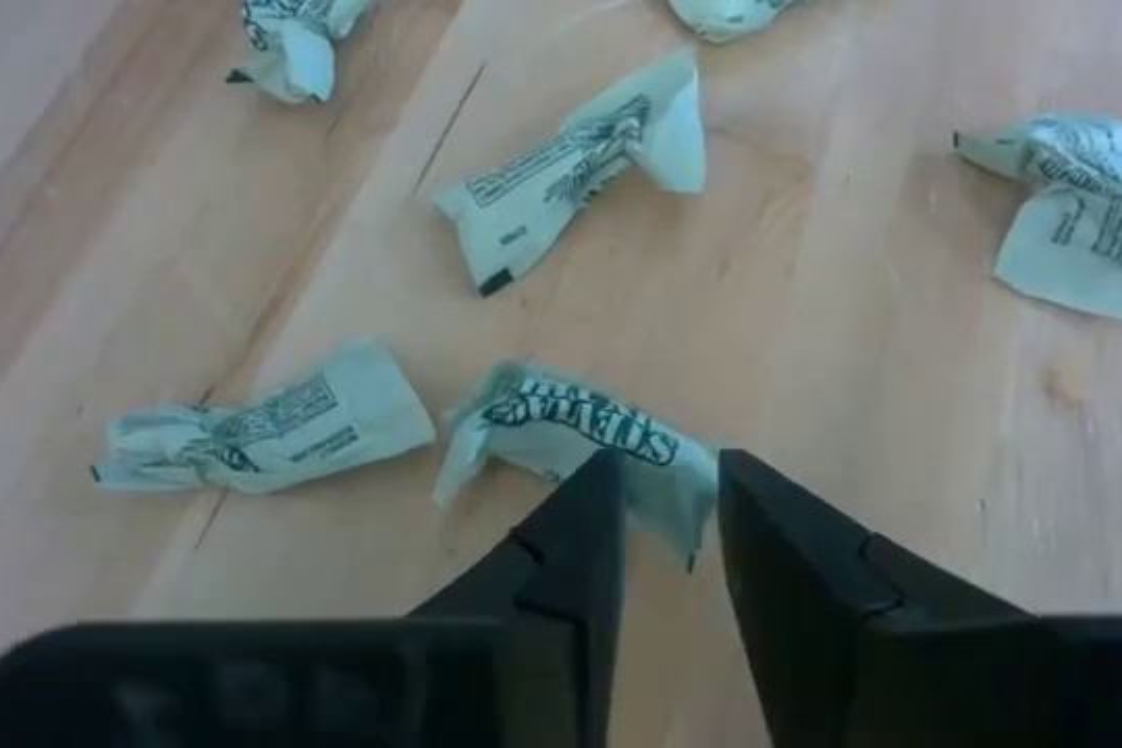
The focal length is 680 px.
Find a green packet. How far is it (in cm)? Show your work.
Position in the image: (1098, 242)
Opposite edges: (1074, 115), (1074, 308)
Span in pixels = 308 - 115 = 193 px
Physical span ~ 4.0 cm
Depth = focal length * physical span / span in pixels = 680 * 4.0 / 193 = 14.1 cm
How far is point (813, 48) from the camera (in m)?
0.153
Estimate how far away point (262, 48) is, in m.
0.132
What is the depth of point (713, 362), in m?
0.127
